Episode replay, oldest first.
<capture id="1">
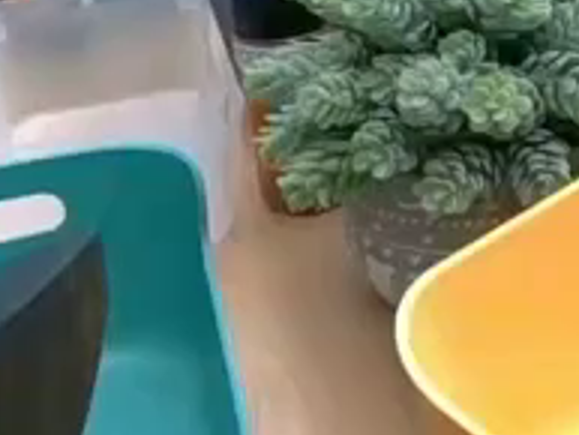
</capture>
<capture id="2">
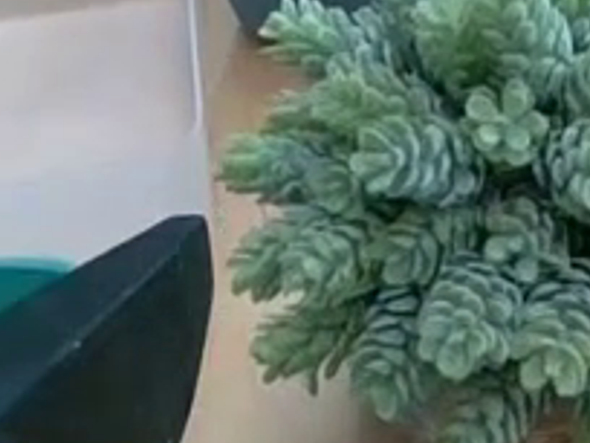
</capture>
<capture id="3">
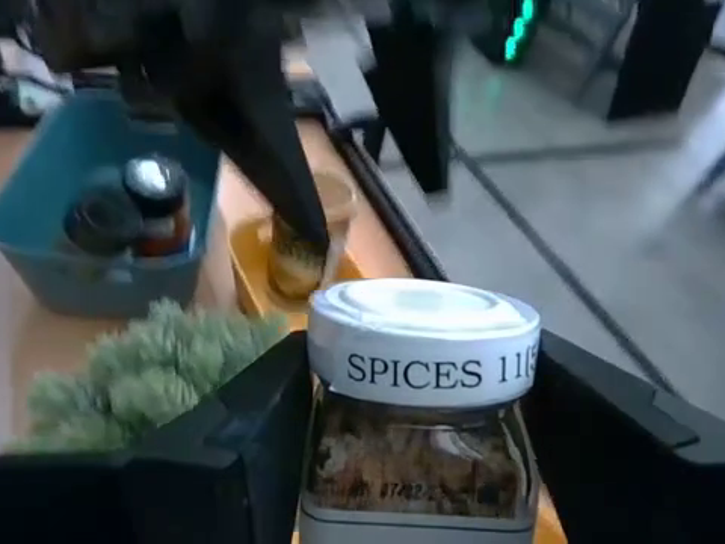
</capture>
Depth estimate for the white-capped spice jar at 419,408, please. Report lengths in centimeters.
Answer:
7.9 centimetres.
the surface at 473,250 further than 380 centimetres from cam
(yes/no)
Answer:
no
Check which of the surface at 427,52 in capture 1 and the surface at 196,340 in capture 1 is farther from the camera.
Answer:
The surface at 196,340 in capture 1 is more distant.
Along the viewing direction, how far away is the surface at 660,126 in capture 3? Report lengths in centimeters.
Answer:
312.8 centimetres.
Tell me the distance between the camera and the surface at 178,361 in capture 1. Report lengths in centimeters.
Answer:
About 34.5 centimetres.
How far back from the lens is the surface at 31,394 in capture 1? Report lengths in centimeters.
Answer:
I'd say 9.0 centimetres.
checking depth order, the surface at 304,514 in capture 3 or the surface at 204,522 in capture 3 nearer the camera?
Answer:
That would be the surface at 204,522 in capture 3.
